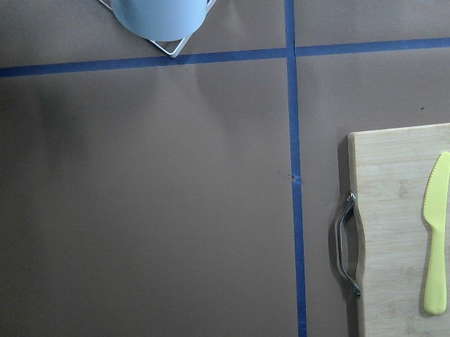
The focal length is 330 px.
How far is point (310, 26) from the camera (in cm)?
33.8
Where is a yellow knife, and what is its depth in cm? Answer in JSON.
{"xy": [434, 200], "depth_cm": 33.8}
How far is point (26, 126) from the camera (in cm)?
34.9
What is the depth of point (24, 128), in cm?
34.9
